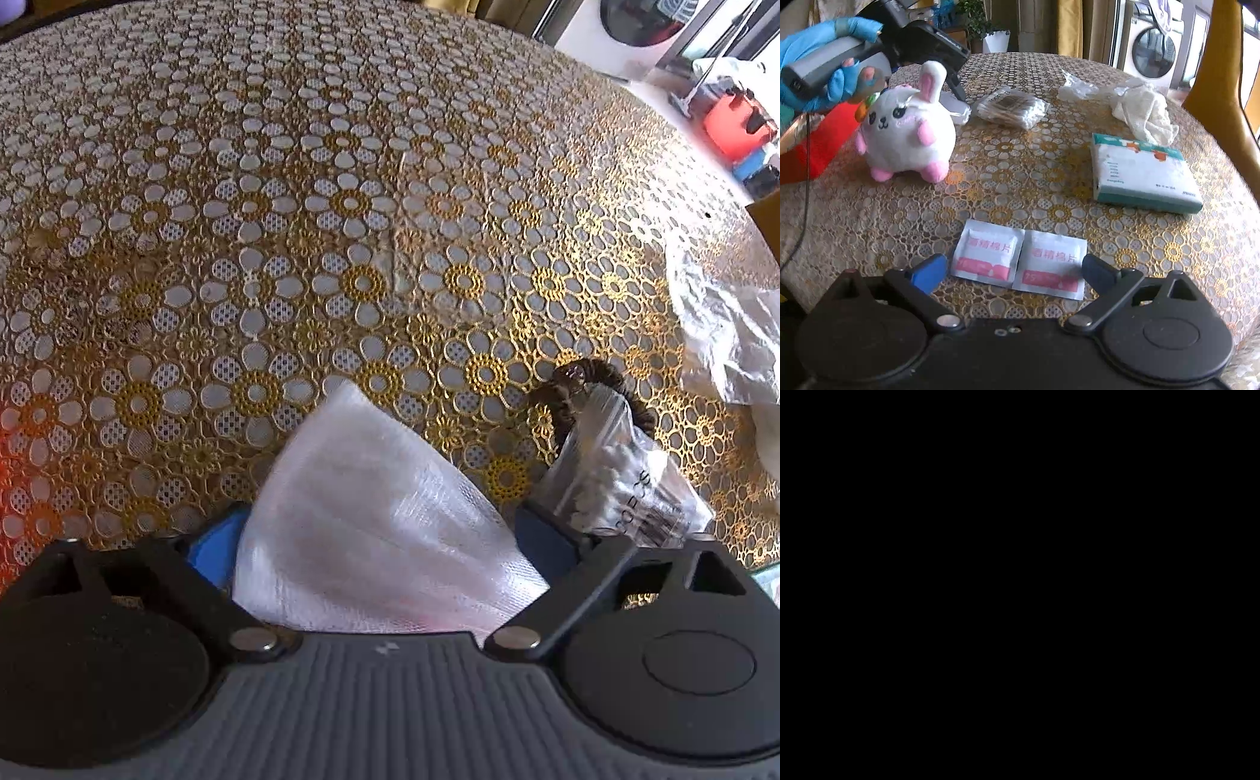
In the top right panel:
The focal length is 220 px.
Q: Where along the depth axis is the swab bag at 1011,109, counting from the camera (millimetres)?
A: It's roughly 252 millimetres from the lens.
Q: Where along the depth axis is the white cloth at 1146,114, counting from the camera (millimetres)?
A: It's roughly 214 millimetres from the lens.
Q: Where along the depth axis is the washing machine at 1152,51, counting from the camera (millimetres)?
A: It's roughly 1184 millimetres from the lens.
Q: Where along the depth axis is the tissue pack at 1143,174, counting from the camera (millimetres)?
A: It's roughly 182 millimetres from the lens.
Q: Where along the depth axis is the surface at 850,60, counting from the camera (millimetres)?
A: It's roughly 125 millimetres from the lens.
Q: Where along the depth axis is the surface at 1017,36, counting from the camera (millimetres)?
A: It's roughly 1384 millimetres from the lens.
